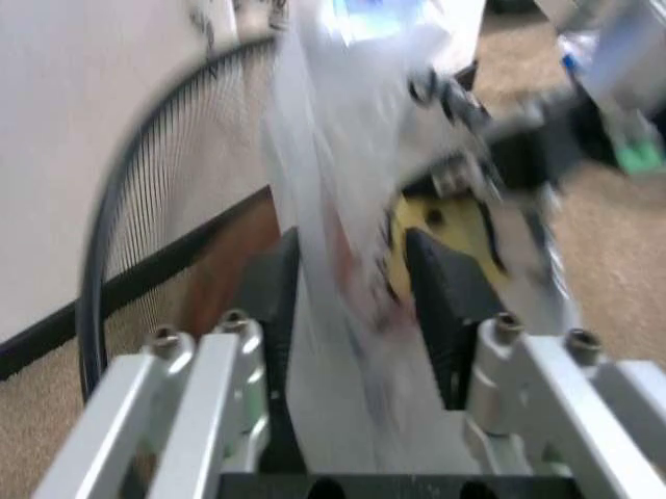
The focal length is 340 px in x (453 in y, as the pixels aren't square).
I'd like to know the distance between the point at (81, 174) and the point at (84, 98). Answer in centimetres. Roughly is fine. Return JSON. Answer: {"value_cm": 8}
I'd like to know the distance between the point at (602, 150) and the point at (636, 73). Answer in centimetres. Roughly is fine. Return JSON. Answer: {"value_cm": 3}
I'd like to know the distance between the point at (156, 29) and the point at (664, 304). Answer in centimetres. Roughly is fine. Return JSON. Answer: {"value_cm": 76}
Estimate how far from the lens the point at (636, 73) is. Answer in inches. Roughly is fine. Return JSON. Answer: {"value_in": 6}
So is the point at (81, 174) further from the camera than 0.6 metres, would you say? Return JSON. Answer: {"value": false}
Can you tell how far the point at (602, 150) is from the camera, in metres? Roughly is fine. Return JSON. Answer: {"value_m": 0.16}
